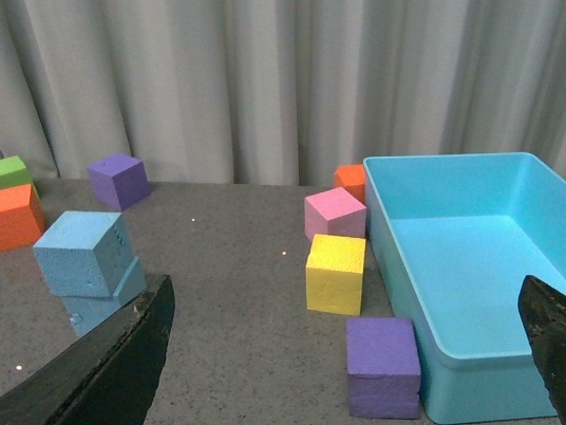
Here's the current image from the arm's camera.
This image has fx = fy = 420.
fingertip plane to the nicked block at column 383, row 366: 5.6 in.
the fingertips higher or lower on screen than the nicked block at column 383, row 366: Higher.
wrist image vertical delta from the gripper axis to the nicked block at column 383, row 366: 8.5 in down.
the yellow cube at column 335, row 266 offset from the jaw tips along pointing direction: 10.1 in.
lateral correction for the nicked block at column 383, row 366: 2.2 in right.
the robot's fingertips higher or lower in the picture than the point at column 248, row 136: Lower.
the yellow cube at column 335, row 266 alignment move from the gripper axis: 0.9 in right; 8.3 in down.
